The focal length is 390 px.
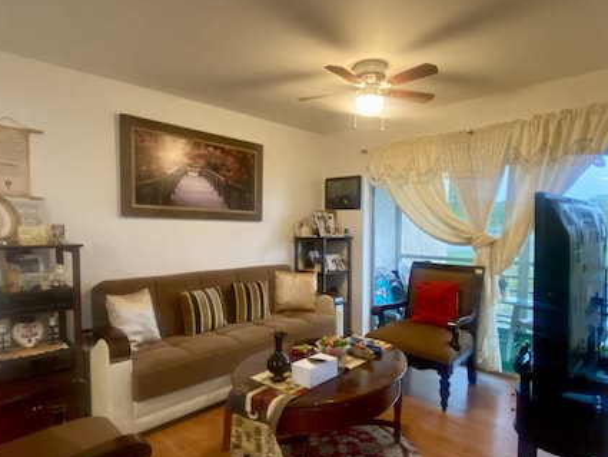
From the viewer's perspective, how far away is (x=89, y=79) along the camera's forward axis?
2906mm

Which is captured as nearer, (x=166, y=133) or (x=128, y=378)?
(x=128, y=378)

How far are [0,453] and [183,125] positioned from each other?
2684mm

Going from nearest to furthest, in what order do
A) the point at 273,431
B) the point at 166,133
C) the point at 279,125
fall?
1. the point at 273,431
2. the point at 166,133
3. the point at 279,125

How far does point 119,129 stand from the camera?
3056 mm

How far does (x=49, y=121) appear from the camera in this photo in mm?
2716

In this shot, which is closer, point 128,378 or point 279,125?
point 128,378

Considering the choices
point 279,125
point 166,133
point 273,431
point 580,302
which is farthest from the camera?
point 279,125

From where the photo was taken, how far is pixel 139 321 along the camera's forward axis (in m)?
2.71

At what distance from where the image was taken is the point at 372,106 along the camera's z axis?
9.04 ft

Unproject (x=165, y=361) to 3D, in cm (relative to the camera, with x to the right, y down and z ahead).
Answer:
(-89, 86, 243)

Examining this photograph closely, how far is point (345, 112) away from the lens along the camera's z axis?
385cm

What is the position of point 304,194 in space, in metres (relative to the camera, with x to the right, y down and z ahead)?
(0.00, -0.39, 4.61)

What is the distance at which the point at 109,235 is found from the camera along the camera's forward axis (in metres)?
3.03

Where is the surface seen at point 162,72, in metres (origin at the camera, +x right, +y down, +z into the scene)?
(-1.04, -1.13, 2.88)

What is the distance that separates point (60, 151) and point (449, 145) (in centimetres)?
324

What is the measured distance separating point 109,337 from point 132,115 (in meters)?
1.76

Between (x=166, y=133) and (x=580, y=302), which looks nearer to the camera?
(x=580, y=302)

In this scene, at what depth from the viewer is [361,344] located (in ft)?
8.09

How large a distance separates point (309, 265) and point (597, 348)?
2.99 m

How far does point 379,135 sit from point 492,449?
3.07m

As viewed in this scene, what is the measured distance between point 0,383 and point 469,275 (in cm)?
345

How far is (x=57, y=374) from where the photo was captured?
7.69 ft
